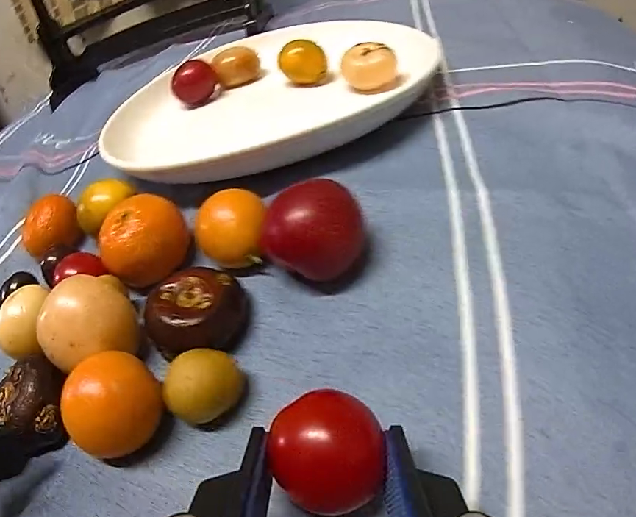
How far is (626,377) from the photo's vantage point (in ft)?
0.394

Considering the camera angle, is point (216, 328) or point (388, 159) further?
point (388, 159)

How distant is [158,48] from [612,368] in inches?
29.24

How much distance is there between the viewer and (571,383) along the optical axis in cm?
12.5

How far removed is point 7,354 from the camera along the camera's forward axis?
17.6cm

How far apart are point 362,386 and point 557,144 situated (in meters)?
0.177

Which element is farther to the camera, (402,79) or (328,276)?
(402,79)

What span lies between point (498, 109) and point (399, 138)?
68 millimetres

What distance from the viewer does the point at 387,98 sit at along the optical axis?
0.755 feet

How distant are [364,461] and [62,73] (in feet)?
2.540

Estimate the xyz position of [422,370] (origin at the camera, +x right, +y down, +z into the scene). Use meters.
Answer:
(0.035, 0.037, 0.145)

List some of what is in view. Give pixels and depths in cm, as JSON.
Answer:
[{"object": "small red tomato", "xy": [326, 451], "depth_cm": 9.8}, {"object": "red plum", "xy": [315, 229], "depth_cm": 16.9}]

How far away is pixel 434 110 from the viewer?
0.274 metres

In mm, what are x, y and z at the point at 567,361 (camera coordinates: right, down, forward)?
(83, 32, 131)

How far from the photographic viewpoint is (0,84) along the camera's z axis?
4.558 ft

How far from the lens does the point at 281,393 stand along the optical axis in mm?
153

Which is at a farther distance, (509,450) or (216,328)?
(216,328)

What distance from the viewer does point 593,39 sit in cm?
32.8
